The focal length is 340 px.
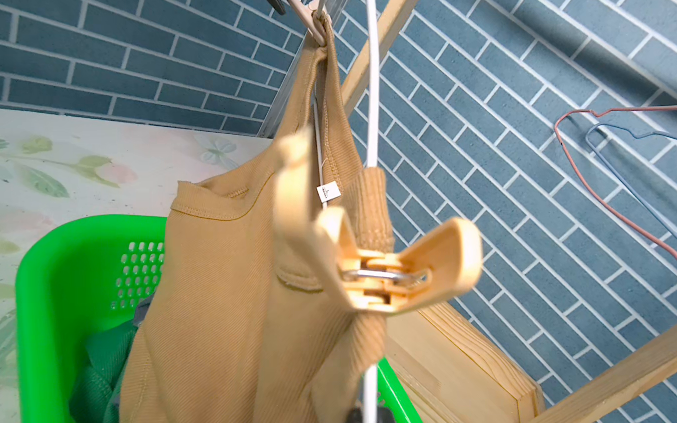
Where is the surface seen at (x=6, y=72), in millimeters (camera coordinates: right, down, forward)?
(-428, -166, 479)

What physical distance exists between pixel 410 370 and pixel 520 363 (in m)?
0.26

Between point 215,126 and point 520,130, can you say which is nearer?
point 520,130

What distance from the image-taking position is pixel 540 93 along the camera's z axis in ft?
1.82

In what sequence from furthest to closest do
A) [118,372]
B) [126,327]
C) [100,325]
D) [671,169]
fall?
[671,169] → [100,325] → [126,327] → [118,372]

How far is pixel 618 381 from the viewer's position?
1.390 ft

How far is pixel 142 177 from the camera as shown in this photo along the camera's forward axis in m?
0.49

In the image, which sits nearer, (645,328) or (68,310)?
(68,310)

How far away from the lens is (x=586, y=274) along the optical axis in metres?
0.54

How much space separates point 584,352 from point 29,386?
709mm

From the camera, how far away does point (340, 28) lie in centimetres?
74.6

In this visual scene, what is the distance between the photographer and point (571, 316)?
554mm

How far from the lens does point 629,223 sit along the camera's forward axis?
500 mm

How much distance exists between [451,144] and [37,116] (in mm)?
629

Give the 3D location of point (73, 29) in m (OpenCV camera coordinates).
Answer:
(-0.354, -0.226, 0.494)

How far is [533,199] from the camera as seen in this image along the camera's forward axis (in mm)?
575

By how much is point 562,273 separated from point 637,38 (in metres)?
0.35

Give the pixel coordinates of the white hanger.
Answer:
[373,75]
